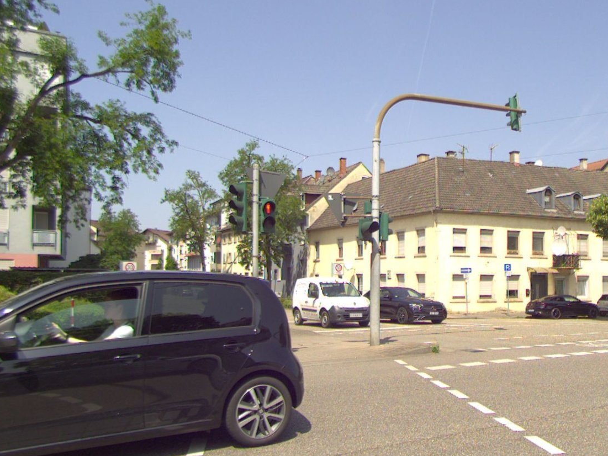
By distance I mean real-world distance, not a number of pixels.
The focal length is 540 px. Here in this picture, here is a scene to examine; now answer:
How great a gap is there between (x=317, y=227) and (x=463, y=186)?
56.0 ft

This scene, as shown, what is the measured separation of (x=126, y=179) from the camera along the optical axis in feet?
81.0

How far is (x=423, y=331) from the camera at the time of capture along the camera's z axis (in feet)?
51.3

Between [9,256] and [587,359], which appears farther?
[9,256]

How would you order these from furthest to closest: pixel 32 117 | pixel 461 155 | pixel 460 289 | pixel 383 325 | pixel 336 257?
pixel 336 257
pixel 461 155
pixel 460 289
pixel 32 117
pixel 383 325

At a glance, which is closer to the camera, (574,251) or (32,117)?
(32,117)

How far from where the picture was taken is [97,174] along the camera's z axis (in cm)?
2314

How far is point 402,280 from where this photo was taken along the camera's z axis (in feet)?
121

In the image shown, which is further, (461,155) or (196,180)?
(196,180)

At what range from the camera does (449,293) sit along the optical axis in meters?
33.7

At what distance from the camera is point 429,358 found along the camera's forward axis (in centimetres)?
961

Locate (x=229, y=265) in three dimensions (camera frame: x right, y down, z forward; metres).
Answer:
(-10.22, 5.09, 77.71)

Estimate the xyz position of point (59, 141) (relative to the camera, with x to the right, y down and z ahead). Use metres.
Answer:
(-9.37, -3.18, 22.62)

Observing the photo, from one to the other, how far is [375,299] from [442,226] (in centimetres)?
2304

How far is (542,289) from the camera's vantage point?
35672 mm

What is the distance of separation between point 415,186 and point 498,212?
6359 millimetres

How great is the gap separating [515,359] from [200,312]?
6.61 metres

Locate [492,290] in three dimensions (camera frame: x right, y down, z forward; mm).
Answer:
(12418, 3931, 34525)

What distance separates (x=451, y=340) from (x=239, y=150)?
37433mm

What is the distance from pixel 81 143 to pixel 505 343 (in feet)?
61.6

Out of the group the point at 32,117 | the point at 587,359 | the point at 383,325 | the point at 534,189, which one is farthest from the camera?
the point at 534,189

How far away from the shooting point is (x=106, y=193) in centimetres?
2434

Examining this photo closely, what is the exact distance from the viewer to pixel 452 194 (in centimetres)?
3537
